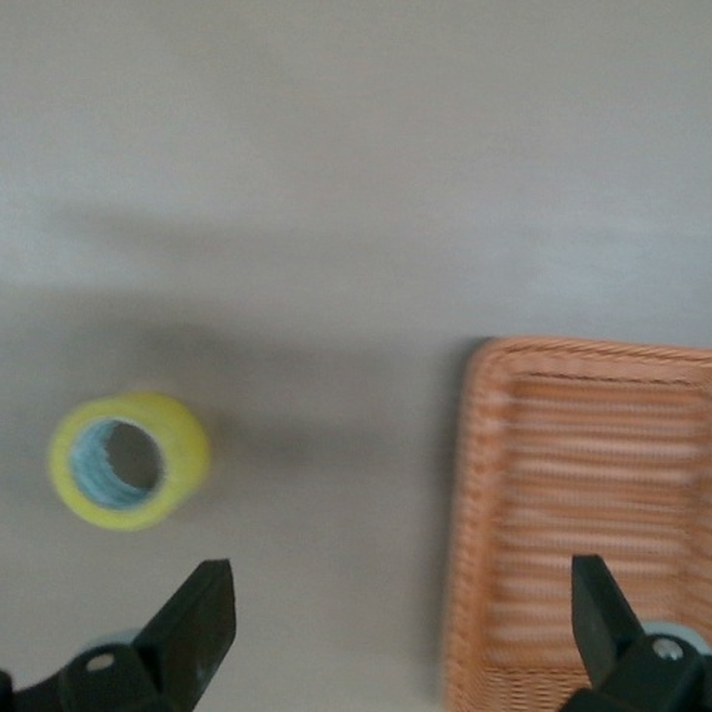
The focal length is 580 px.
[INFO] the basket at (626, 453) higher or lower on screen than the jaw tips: higher
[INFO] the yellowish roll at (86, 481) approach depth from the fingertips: 29.8cm
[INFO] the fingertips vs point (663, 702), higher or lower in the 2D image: higher
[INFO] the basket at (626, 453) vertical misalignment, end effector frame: 6.1cm down
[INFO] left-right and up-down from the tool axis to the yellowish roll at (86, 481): 27.7cm left, 7.6cm down
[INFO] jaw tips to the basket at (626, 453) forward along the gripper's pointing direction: 32.8cm
